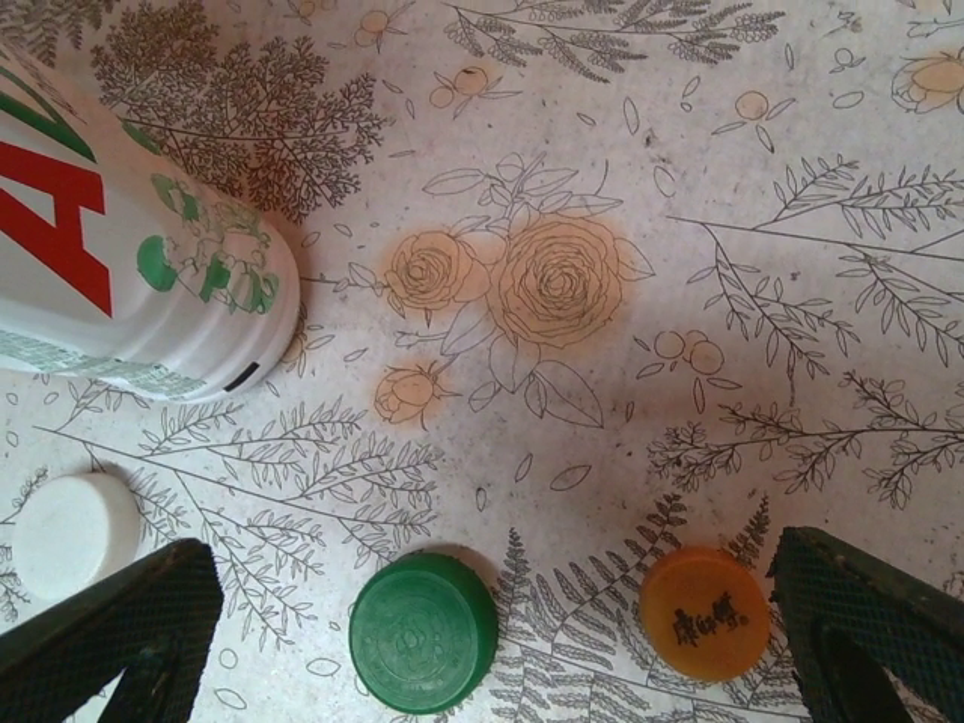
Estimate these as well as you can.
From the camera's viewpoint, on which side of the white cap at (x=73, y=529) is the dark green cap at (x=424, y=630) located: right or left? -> right
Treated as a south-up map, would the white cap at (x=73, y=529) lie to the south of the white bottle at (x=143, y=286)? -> no
